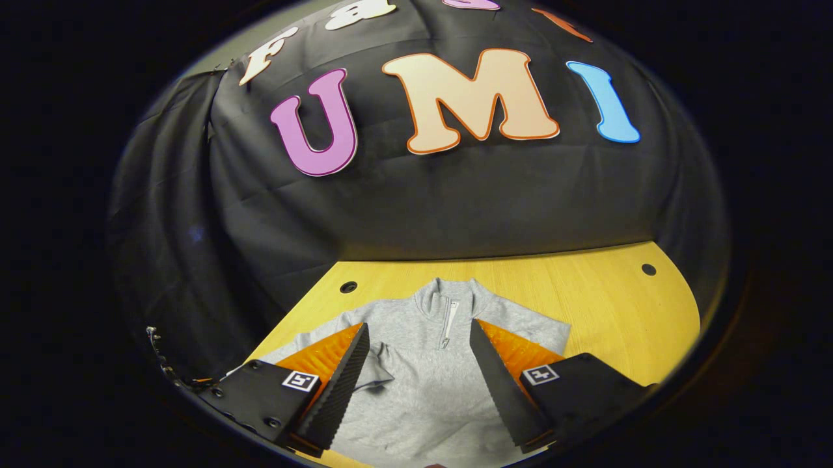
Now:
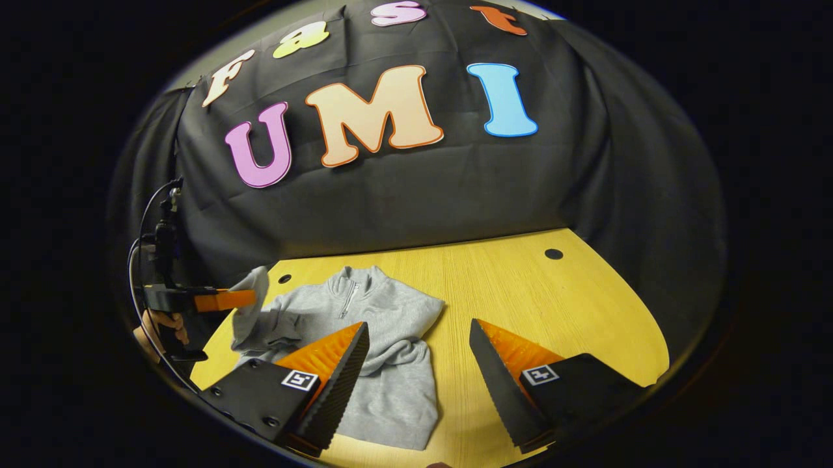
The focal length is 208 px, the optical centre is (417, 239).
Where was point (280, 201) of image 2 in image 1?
[343, 193]
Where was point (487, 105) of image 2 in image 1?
[595, 105]
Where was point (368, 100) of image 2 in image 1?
[471, 76]
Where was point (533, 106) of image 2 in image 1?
[633, 114]
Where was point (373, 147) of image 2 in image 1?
[481, 133]
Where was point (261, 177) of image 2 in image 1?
[319, 163]
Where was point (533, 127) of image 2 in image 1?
[637, 135]
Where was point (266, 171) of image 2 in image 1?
[324, 156]
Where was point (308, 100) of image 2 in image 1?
[386, 68]
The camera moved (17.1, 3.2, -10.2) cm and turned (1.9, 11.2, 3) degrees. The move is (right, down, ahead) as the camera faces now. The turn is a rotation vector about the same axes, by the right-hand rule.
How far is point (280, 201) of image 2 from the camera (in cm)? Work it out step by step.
Same point in image 1: (343, 193)
Lens distortion: too large to triangulate
Estimated depth ≈ 60.2 cm
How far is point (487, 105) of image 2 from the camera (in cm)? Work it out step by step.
Same point in image 1: (595, 105)
Lens distortion: too large to triangulate
Estimated depth ≈ 46.2 cm
